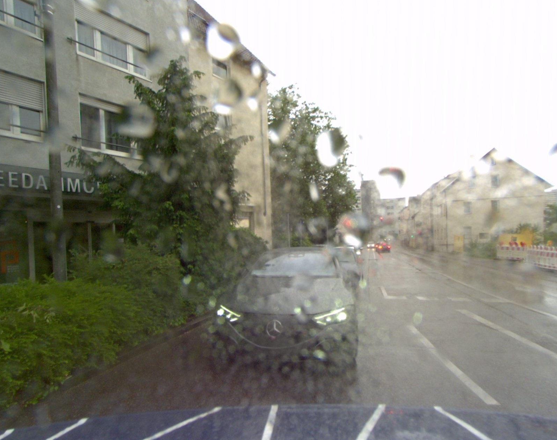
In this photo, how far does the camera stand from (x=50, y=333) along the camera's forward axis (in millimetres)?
3449

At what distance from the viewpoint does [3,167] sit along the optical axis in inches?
298

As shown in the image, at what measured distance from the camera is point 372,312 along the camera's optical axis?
7497 mm

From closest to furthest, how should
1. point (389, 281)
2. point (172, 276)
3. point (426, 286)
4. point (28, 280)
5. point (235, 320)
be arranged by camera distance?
point (235, 320) < point (172, 276) < point (28, 280) < point (426, 286) < point (389, 281)

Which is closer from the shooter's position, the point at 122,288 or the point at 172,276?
the point at 122,288

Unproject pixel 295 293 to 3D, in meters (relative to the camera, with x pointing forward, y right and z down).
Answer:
(4.31, 0.24, 1.02)

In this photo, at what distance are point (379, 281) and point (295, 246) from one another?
26.4 feet

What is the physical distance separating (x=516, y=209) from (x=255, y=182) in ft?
109

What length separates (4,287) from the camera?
9.39 metres

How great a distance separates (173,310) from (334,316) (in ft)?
10.5

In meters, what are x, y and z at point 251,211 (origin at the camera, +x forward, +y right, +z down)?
(17.47, -1.44, -0.44)

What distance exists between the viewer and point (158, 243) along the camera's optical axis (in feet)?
20.4

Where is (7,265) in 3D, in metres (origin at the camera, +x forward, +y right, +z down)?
(9.49, -8.23, 1.39)

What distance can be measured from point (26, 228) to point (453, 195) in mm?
39640

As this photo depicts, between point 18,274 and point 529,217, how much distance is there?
4407cm

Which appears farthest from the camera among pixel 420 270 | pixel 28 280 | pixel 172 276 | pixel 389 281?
pixel 420 270

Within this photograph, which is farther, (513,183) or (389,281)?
(513,183)

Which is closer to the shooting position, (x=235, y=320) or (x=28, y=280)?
(x=235, y=320)

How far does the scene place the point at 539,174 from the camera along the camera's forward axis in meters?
35.1

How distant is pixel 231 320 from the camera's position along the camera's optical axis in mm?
3787

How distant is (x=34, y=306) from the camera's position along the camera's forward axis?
3.59 metres

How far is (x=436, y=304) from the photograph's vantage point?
8.50 m

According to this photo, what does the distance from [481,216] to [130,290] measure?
4064cm
